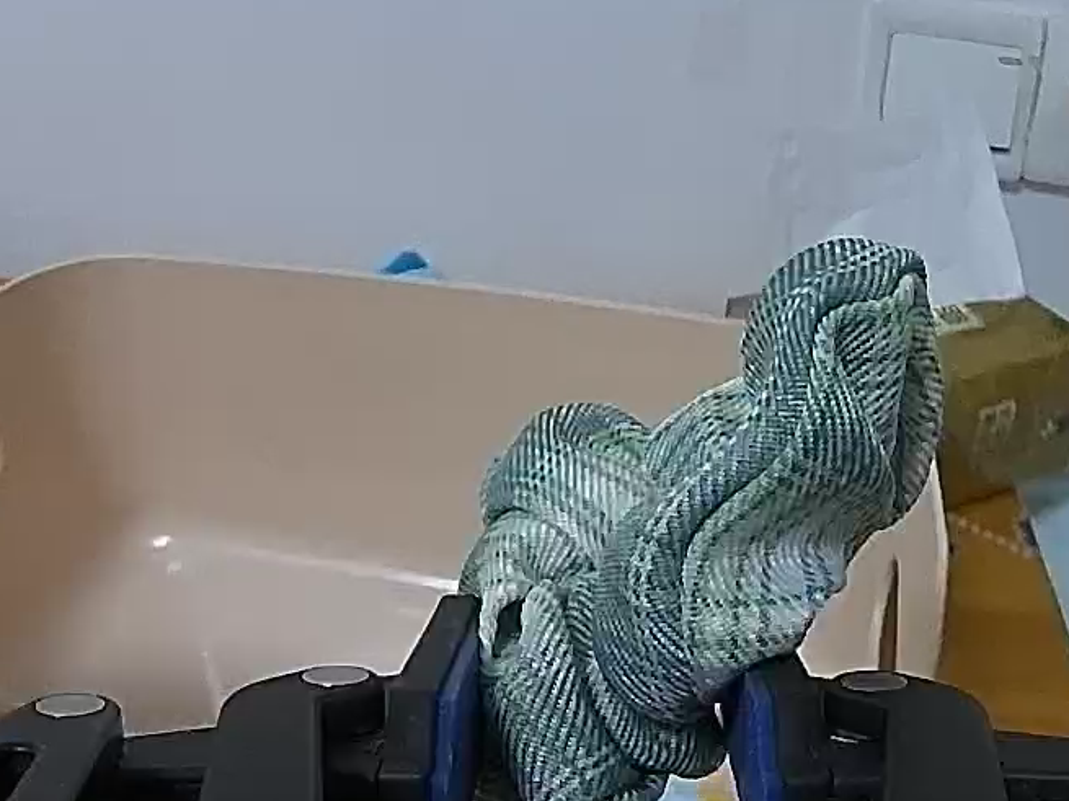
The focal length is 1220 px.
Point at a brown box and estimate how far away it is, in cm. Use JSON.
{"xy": [1022, 376], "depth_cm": 47.2}
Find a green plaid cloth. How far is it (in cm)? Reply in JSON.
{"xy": [632, 568], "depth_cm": 11.6}
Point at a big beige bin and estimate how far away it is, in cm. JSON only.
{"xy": [232, 486], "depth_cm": 43.3}
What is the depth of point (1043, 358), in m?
0.47
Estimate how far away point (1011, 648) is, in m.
0.42
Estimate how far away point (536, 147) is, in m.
0.61
